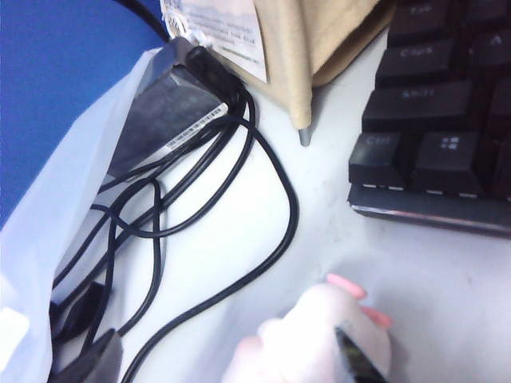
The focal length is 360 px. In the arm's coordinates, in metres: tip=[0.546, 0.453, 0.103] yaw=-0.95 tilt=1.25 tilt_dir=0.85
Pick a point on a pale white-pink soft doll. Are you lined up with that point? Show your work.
Pale white-pink soft doll: at (293, 349)
Spot straight below the gripper: (283, 354)
Offset right in the image ~ 0.004 m
Offset up in the image ~ 0.001 m
Image right, in the arm's axes = (cos(yaw), sin(yaw)) = (cos(-0.95), sin(-0.95)) = (0.582, -0.813)
Image up, in the arm's axes = (-sin(yaw), cos(yaw)) = (0.813, 0.582)
Move = offset right * image right + offset up * image up = 0.004 * (0.582, -0.813) + 0.001 * (0.813, 0.582) = (0.003, -0.003) m
New position = tip + move = (0.546, 0.453) + (0.003, -0.003) = (0.549, 0.450) m
Distance to move = sqrt(0.003**2 + (-0.003)**2) = 0.004 m
Lined up (within 0.02 m)? 0.004 < 0.02, so yes
